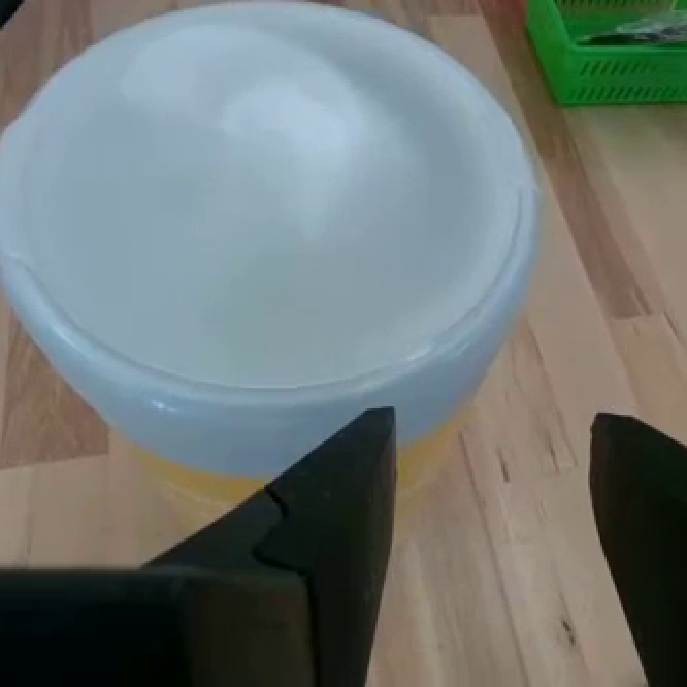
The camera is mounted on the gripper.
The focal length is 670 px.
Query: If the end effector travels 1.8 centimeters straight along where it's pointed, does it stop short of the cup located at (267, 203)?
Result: Yes
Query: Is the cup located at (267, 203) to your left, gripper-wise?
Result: Yes
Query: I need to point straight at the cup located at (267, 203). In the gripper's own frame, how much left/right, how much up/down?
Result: Left 4.2 centimeters, up 3.1 centimeters
